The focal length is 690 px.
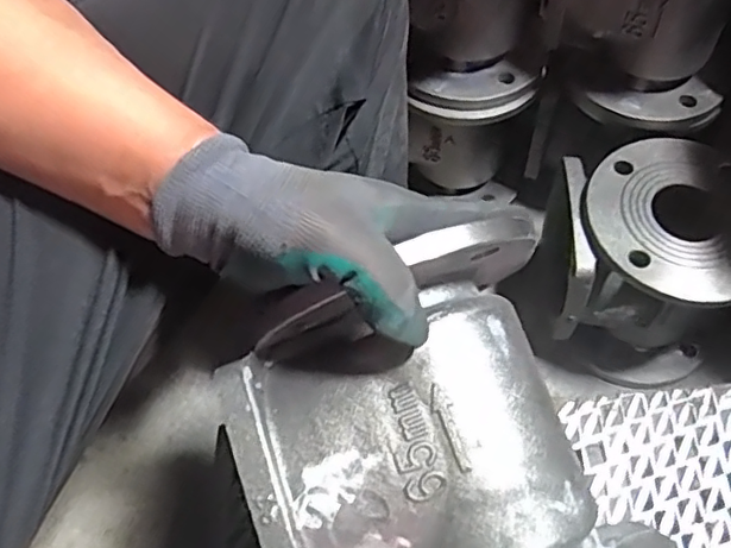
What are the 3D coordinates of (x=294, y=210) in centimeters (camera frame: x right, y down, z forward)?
(-3.1, -2.8, 30.7)

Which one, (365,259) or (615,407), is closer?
(365,259)

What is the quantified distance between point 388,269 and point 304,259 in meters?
0.036

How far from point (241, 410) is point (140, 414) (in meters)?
0.435

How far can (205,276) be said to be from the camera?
0.757 metres

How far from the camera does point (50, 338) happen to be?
380 millimetres

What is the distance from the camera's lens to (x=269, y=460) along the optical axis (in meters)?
0.343

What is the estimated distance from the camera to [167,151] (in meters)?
0.330

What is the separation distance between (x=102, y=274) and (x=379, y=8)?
0.212m

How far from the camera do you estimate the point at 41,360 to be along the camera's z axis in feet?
1.239

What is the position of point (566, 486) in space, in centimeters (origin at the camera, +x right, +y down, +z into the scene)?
(10.0, 10.5, 34.4)

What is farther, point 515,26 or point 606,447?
point 515,26

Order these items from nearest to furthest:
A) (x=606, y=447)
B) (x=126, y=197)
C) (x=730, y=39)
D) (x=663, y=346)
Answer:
(x=126, y=197) → (x=606, y=447) → (x=730, y=39) → (x=663, y=346)

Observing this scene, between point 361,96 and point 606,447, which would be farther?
point 606,447

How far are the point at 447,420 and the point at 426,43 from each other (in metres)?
0.419

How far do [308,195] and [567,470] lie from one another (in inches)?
7.48

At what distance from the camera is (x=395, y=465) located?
1.111 ft

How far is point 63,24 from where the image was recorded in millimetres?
352

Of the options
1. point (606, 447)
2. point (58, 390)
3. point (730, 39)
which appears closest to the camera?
point (58, 390)

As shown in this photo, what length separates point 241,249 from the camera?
323 millimetres

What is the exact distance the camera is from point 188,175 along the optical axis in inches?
12.66

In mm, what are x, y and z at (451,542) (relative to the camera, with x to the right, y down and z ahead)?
(41, 125, 331)

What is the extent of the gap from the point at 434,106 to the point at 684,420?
363mm
